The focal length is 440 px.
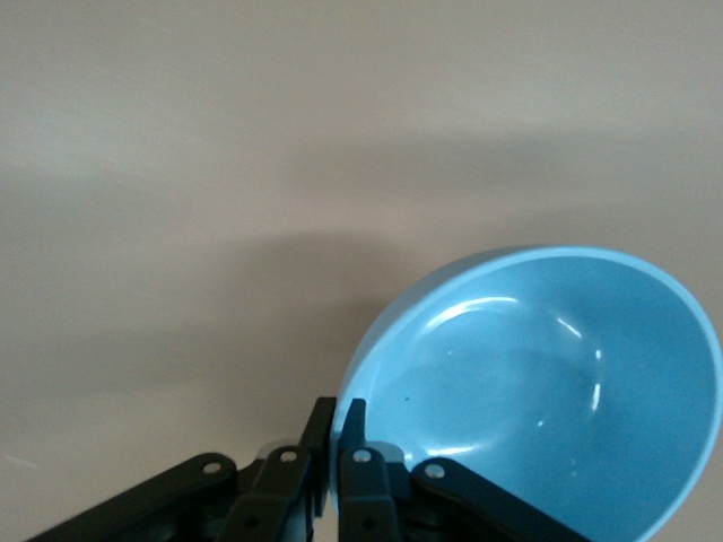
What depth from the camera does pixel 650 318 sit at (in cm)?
16.2

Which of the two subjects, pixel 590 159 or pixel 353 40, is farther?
pixel 590 159

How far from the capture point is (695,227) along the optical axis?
0.27m

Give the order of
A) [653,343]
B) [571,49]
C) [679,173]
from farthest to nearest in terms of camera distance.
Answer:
[679,173] → [571,49] → [653,343]

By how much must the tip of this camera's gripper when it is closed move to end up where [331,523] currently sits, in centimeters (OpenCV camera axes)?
(-1.2, 10.2, 12.4)

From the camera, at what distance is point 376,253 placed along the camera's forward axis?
0.25 metres

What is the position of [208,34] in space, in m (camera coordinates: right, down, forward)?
(-0.075, -0.116, 0.208)

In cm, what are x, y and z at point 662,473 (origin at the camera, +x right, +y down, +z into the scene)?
(11.1, 7.4, 16.2)

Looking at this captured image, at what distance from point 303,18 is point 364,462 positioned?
202 mm

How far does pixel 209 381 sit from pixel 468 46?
0.23m

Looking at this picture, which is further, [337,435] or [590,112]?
[590,112]

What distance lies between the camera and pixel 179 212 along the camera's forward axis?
226 millimetres

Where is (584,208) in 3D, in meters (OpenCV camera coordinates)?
(0.130, -0.040, 0.258)

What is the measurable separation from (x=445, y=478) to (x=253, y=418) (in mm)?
180

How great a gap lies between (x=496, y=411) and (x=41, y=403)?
0.24 m

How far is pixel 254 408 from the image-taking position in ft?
0.85

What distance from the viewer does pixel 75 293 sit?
0.23 meters

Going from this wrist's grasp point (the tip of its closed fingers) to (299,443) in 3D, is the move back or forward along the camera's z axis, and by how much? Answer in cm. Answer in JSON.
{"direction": "back", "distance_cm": 3.3}

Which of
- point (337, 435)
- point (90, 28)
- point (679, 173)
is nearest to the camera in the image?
point (337, 435)

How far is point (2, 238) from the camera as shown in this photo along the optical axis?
217mm

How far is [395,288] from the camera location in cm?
25.3

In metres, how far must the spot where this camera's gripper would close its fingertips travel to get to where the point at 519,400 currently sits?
0.08

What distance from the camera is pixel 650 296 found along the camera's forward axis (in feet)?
0.51

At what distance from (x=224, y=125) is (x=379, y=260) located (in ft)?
0.35

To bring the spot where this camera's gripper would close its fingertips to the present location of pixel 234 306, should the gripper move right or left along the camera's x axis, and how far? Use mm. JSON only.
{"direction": "left", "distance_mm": 62}

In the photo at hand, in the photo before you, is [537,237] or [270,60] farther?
[537,237]

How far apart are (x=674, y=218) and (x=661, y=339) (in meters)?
0.14
